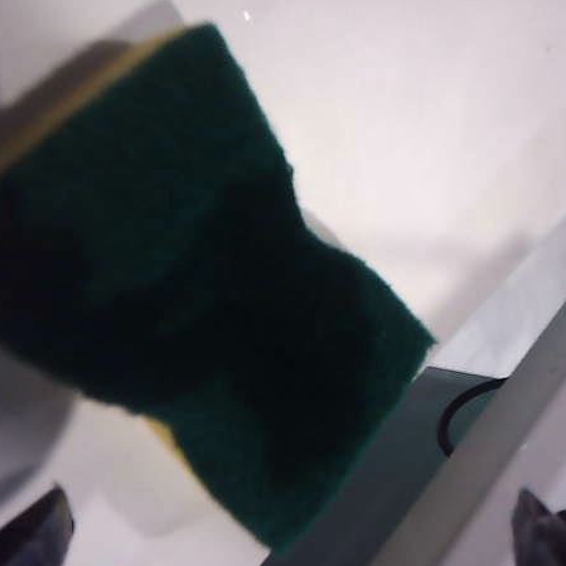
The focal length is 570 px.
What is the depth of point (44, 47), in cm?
12.3
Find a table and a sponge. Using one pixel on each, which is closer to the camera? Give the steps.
Table: pixel (462, 117), depth ≈ 20.7 cm
Sponge: pixel (173, 293), depth ≈ 11.8 cm
Compare the depths: 11.8 < 20.7
Closer: sponge
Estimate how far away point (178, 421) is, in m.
0.120
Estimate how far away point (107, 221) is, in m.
0.109
